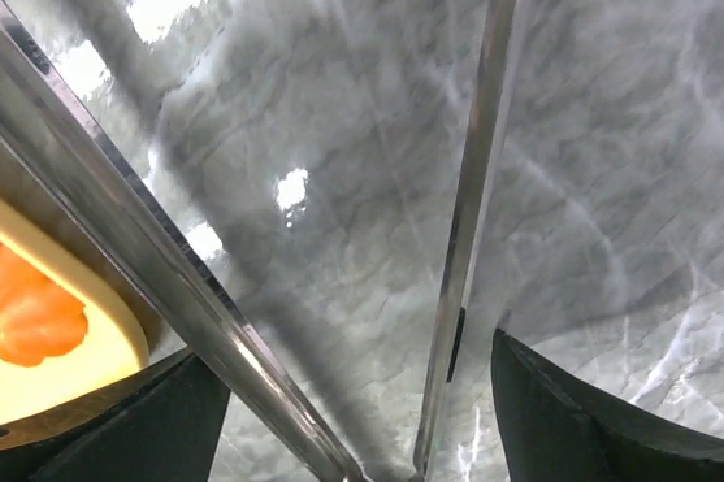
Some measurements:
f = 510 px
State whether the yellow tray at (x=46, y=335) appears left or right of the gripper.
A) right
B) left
B)
